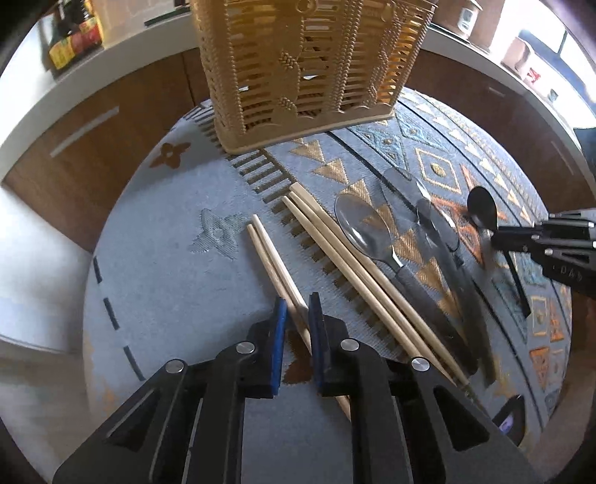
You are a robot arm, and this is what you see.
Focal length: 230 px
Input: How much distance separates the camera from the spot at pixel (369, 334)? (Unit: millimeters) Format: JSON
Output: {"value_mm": 129}
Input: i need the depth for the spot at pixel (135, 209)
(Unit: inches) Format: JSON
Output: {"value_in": 6.1}
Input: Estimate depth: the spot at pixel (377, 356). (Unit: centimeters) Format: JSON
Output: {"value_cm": 7.0}
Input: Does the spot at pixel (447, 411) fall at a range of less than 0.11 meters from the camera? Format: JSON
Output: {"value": true}
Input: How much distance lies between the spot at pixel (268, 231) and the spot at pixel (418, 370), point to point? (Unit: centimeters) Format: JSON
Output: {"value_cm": 12.1}
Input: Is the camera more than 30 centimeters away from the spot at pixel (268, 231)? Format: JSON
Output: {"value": false}
